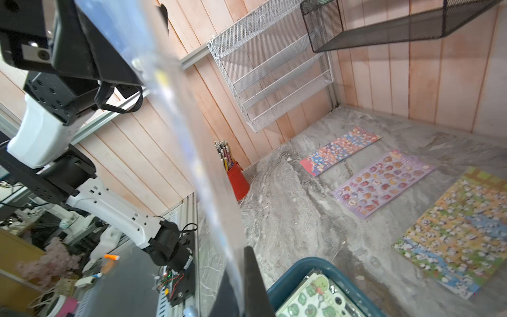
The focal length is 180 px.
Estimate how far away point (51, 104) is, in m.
0.225
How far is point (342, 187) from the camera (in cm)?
45.6
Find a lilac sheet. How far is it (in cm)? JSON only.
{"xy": [384, 181], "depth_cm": 41.5}
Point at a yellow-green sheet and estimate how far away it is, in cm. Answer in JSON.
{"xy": [452, 238], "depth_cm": 29.0}
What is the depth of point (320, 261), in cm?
31.8
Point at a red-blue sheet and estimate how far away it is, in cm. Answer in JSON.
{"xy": [340, 151], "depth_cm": 55.2}
